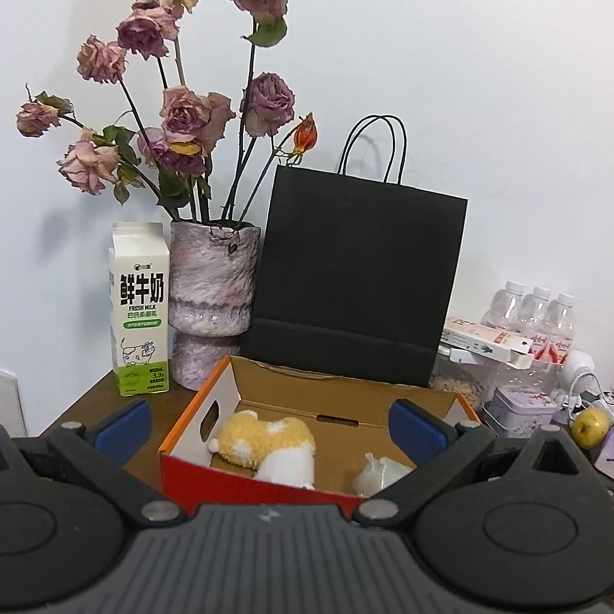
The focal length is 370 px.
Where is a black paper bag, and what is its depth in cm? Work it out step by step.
Location: (358, 283)
Opposite edges: (335, 375), (374, 180)
Span in the image = sqrt((374 - 335)**2 + (375 - 180)**2) = 199 px
True span ~ 25.9 cm
Distance = focal length * true span / span in the image = 370 * 25.9 / 199 = 48.2 cm
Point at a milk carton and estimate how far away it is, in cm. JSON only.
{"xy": [138, 323], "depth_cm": 46.2}
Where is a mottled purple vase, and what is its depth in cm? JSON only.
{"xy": [213, 298], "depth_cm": 47.3}
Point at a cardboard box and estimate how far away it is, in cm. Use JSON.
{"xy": [198, 417], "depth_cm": 36.7}
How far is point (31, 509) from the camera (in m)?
0.050
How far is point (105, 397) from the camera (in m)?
0.469
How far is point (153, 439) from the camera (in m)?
0.404
